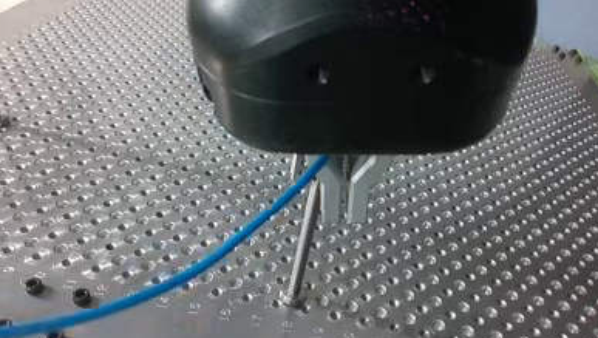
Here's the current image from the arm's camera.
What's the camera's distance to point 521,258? It's about 38.2 cm away.
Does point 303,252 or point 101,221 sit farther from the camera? Looks like point 101,221.
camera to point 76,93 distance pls Estimated at 47.7 cm.
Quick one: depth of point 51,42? About 55.3 cm.
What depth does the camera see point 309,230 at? The depth is 27.8 cm.
